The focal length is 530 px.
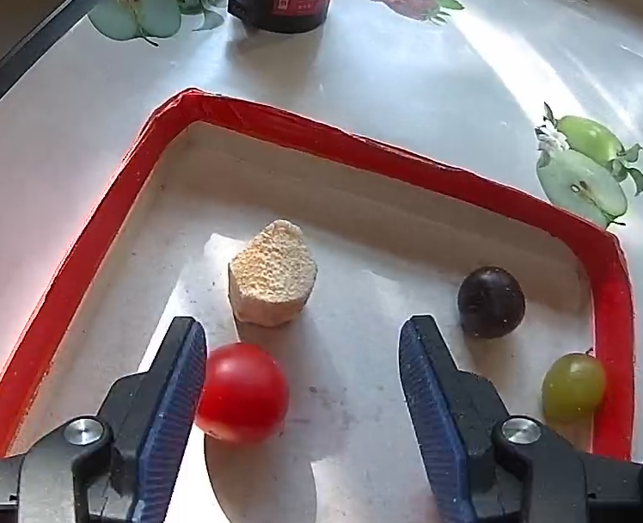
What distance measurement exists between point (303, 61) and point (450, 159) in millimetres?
96

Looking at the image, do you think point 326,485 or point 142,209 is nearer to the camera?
point 326,485

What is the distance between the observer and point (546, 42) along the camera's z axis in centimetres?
33.3

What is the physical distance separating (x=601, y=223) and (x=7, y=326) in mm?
281

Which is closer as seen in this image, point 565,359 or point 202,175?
point 565,359

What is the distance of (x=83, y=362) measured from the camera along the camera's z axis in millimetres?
172

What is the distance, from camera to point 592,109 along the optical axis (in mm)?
303

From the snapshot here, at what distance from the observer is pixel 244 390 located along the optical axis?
0.154m

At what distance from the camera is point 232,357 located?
0.158 metres

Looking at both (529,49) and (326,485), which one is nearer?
(326,485)

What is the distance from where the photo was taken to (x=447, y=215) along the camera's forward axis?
8.80 inches

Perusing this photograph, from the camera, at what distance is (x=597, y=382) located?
18.3 cm

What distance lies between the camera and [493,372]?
0.657 feet

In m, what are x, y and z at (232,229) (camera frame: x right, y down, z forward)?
(-0.036, -0.013, 0.210)

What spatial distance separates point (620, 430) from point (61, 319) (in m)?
0.203

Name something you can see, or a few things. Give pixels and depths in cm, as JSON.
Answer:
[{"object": "red tomato", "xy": [242, 392], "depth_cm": 15.4}, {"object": "counter", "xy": [414, 76], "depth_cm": 28.3}]

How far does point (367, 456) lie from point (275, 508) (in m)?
0.037

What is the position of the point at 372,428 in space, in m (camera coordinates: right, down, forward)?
(0.018, 0.060, 0.182)
